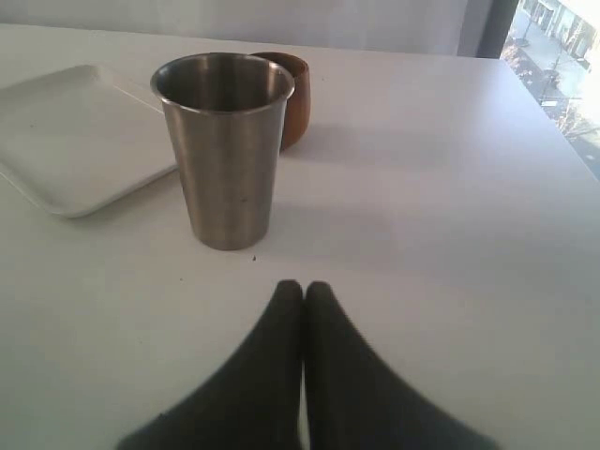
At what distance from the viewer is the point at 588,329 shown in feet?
1.000

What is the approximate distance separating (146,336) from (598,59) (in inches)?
75.09

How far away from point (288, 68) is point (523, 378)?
0.327m

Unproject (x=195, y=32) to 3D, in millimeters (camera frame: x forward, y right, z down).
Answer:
(741, -165, -277)

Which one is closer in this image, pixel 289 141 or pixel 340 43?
pixel 289 141

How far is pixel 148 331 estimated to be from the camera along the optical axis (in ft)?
0.941

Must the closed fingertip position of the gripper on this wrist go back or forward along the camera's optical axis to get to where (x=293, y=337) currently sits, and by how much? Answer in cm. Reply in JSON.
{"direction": "back", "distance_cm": 3.1}

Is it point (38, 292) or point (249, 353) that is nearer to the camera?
point (249, 353)

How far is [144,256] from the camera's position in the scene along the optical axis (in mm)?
338

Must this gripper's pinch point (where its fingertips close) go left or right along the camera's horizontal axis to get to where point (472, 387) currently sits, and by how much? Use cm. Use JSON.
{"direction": "right", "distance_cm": 9.8}

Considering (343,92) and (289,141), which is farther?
(343,92)

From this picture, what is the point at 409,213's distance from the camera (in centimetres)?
39.5

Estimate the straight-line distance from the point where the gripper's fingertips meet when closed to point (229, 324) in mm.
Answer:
184

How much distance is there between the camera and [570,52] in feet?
5.712

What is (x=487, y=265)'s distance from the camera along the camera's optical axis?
0.348 metres

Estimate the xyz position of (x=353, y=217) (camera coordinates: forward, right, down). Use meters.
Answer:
(0.387, 0.046, 0.009)

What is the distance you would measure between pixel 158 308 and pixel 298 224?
0.128 meters

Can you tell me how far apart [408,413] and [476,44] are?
812 millimetres

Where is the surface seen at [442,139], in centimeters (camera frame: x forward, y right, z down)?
(50.2, 15.6, -7.2)

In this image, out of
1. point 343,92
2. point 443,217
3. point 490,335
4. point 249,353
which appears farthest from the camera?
point 343,92

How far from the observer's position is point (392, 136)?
1.648 ft

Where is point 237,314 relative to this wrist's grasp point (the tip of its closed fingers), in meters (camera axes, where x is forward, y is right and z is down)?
(0.181, -0.041, 0.037)

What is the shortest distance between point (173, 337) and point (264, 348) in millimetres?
219

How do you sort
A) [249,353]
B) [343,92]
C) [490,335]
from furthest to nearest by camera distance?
[343,92], [490,335], [249,353]

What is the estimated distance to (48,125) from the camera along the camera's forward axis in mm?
480

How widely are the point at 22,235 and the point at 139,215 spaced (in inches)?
3.27

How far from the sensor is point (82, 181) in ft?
1.333
